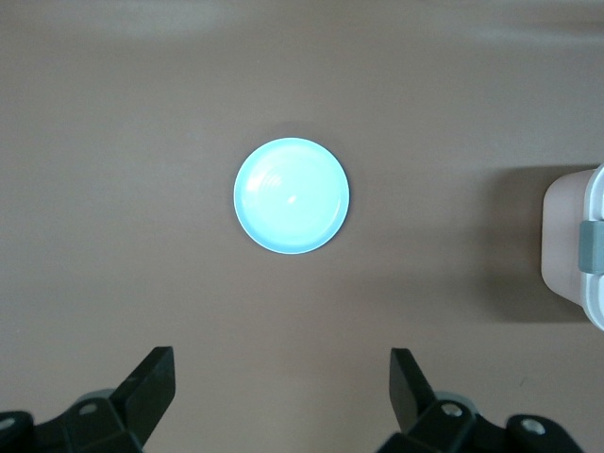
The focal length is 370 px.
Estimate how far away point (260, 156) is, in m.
0.592
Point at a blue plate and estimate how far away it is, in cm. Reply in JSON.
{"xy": [293, 193], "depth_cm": 60.1}
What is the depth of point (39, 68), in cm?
60.3
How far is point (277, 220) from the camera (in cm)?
60.5
